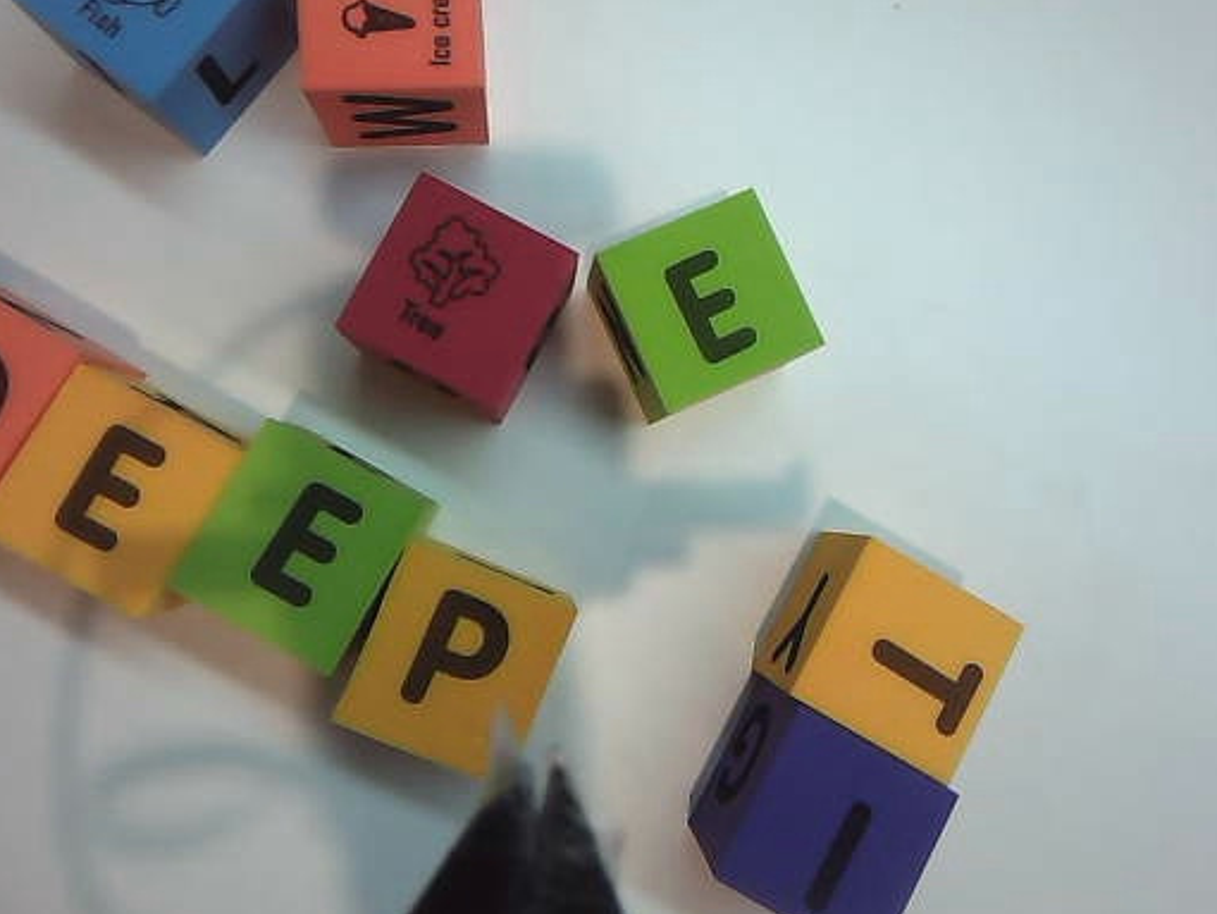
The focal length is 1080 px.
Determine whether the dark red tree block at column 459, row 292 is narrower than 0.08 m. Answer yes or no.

Yes.

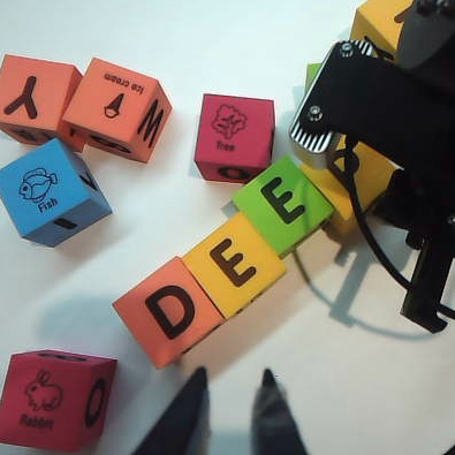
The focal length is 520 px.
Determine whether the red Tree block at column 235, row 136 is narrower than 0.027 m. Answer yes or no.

No.

